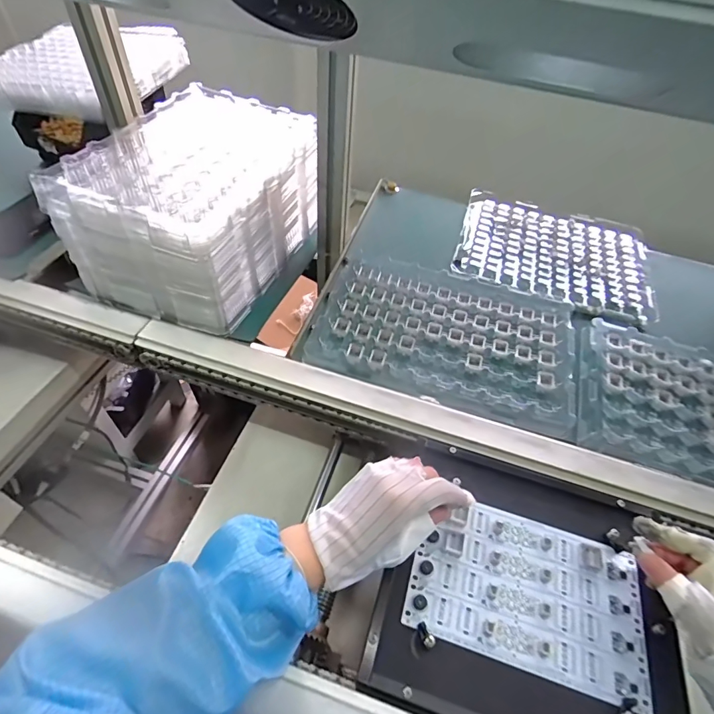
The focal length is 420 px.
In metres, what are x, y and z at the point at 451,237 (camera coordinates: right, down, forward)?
(0.157, -0.198, 0.693)

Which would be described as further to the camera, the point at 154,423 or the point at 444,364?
the point at 154,423

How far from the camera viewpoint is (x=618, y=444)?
1.556ft

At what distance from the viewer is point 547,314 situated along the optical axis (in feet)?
1.951

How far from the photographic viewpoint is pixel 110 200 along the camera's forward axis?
0.461 metres

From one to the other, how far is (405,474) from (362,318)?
0.887ft

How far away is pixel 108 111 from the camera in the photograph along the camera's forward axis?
0.615 metres

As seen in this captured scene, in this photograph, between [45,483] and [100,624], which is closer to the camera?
[100,624]

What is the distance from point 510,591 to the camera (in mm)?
386

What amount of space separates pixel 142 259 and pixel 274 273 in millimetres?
190

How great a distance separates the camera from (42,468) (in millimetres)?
1137

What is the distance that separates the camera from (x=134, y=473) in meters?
1.070

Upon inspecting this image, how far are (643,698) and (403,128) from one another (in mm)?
1044

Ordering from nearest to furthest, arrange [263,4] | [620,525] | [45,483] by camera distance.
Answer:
[263,4] → [620,525] → [45,483]

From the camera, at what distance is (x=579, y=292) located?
641mm

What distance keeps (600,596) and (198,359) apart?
1.639 feet

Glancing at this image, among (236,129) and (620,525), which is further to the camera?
(236,129)

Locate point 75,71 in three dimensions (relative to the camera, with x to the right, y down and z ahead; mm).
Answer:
(-460, -466, 679)

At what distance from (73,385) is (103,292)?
0.198 meters

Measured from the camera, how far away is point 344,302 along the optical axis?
0.582m

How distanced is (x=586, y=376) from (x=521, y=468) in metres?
0.168

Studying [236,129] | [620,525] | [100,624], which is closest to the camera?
[100,624]

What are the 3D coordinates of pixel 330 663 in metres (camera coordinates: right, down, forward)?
(-0.025, 0.294, 0.398)
